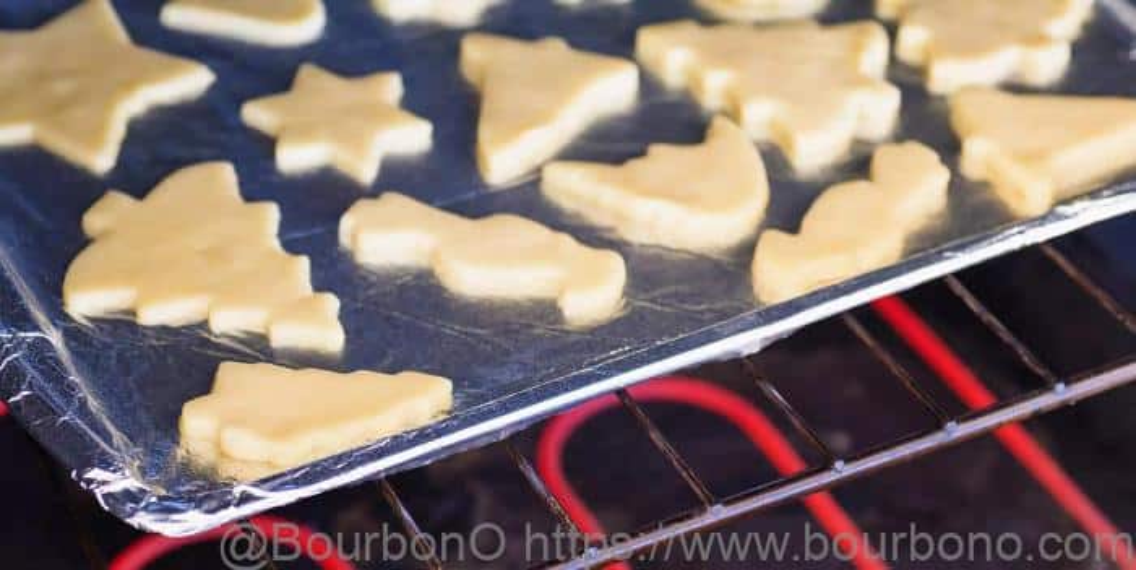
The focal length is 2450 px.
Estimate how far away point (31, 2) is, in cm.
64.9
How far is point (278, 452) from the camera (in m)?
0.502
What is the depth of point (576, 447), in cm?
61.7
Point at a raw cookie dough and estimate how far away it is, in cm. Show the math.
Location: (489, 254)
Edges: (343, 218), (622, 289)
Apparent size = √((622 - 343)² + (289 - 218)²) = 288 px
Actual size ≈ 6.5 cm
Distance from the camera = focal length · actual size / apparent size = 2450 · 6.5 / 288 = 55.3 cm
